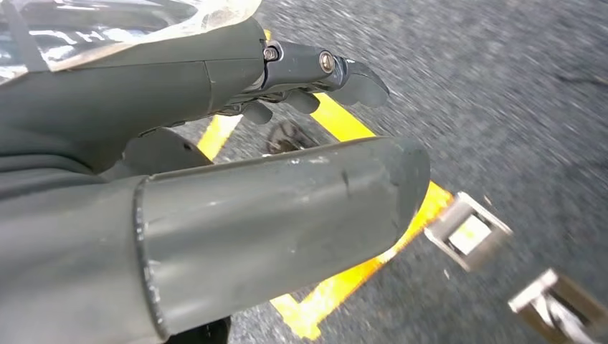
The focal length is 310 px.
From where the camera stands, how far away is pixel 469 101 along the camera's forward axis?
62.4 cm

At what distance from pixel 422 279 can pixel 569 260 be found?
0.279m

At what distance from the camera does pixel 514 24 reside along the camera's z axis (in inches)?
23.14

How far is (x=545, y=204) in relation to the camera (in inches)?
23.43

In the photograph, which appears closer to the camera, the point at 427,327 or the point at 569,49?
the point at 569,49

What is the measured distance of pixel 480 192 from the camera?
63.1 centimetres

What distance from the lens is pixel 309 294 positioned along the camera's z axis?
2.657 ft

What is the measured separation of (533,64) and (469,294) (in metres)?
0.484

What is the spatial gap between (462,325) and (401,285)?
0.153 m

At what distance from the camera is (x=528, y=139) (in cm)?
59.4

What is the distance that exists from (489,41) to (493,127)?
0.170 metres

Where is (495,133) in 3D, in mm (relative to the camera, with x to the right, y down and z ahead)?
(378, -83, 612)

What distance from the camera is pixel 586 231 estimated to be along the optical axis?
1.898ft

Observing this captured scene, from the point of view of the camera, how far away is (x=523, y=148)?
0.597 m

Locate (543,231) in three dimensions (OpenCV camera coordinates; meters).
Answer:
(0.468, 0.110, 0.602)

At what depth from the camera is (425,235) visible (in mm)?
680

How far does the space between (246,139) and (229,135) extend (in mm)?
53

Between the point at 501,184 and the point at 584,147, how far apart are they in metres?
0.151

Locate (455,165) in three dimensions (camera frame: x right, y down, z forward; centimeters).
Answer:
(31.2, -1.9, 64.3)
